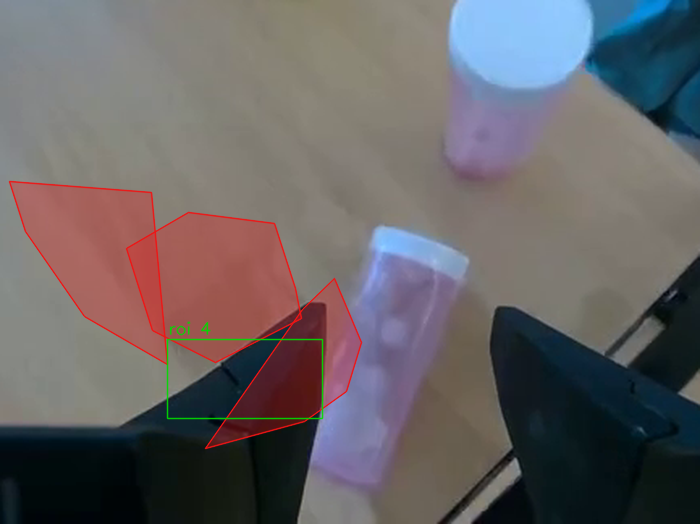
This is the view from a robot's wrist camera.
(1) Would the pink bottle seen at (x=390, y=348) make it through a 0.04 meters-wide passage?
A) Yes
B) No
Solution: A) Yes
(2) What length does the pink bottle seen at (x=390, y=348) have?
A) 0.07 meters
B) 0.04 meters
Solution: A) 0.07 meters
